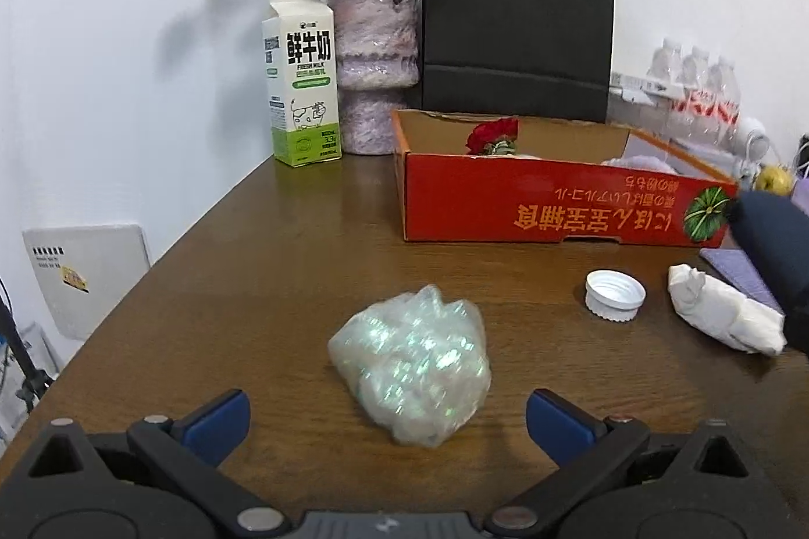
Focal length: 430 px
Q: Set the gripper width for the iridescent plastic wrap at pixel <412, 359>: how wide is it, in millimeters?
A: 59 millimeters.
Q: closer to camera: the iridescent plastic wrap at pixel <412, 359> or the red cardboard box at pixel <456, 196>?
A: The iridescent plastic wrap.
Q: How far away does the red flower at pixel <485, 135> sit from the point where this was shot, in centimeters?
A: 35.7 centimeters.
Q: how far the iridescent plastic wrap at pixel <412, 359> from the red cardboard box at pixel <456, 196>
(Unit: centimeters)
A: 18.8 centimeters.
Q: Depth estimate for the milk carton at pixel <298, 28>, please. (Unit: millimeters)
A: 441 millimeters.
